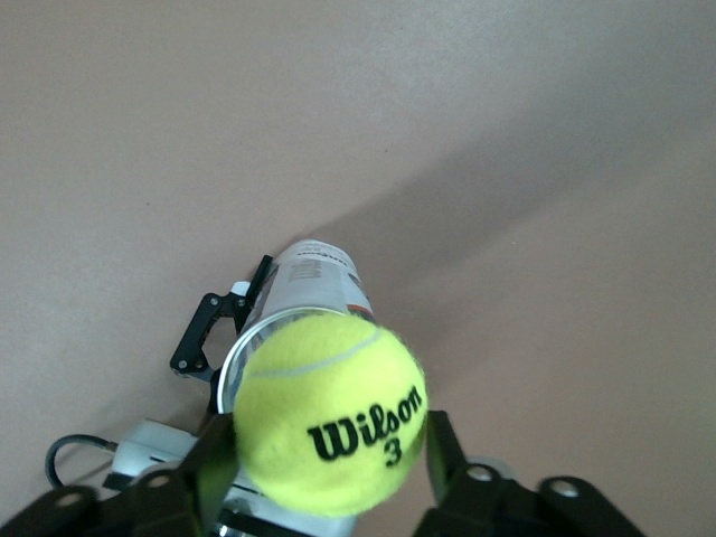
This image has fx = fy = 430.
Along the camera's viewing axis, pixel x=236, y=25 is 0.33 m out.
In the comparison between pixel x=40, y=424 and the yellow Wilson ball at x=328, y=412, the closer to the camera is the yellow Wilson ball at x=328, y=412.
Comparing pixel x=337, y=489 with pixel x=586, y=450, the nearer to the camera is pixel x=337, y=489.
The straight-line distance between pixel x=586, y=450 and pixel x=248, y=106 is 0.47 m.
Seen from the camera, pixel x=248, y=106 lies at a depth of 0.35 m.
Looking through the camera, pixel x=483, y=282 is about 0.40 m away.
